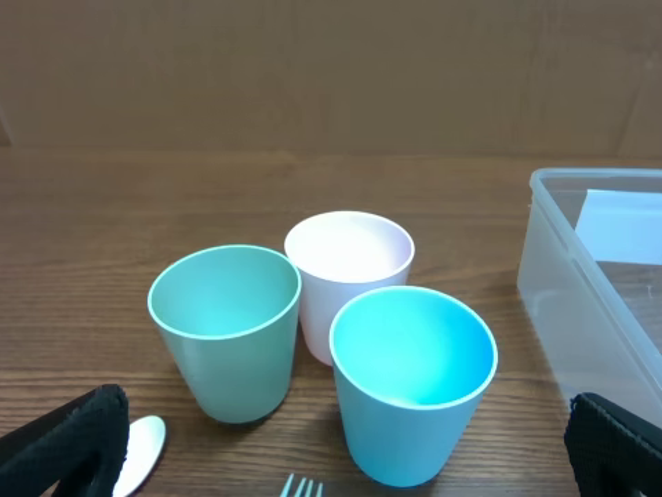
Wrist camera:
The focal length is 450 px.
Q1. Can you tell how far the spot at pixel (51, 258) is from the camera?
A1. Roughly 40.1 cm

Q2. What's the depth of the spot at pixel (261, 140) in this frame?
A2. Roughly 58.6 cm

Q3. Could you estimate how far the spot at pixel (588, 111) is from the camera?
A3. Roughly 55.3 cm

Q4. I want to know how far the spot at pixel (373, 134) is from the camera.
A4. Roughly 57.7 cm

Q5. depth from camera for the spot at pixel (406, 115)
A5. Roughly 56.2 cm

Q6. Looking at this photo, would you say the spot at pixel (4, 235) is nearer to the camera than the spot at pixel (516, 388)?
A6. No

